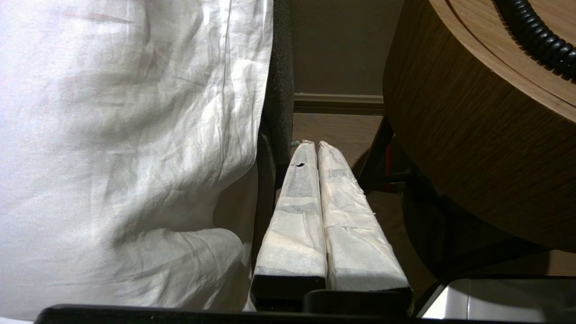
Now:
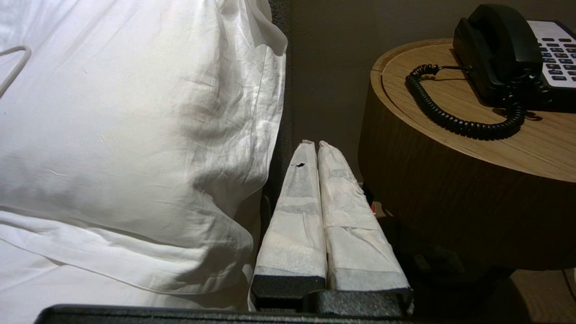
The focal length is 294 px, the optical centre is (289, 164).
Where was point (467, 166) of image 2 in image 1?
out of view
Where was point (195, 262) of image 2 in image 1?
out of view
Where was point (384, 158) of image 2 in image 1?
[430, 107]
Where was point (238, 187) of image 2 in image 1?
[209, 191]
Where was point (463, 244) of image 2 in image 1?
[527, 229]
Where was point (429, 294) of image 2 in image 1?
[444, 219]
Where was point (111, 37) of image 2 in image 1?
out of view
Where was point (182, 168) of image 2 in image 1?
[86, 218]
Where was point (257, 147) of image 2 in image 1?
[236, 112]
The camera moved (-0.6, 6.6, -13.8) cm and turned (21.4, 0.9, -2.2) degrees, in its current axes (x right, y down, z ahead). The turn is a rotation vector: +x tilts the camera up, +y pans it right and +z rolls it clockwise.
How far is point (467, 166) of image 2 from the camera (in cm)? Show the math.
Same point in image 1: out of view, so can't triangulate
Depth by eye ≈ 31.4 cm
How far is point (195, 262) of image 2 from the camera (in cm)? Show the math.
Same point in image 1: out of view, so can't triangulate
Depth by eye ≈ 25.2 cm
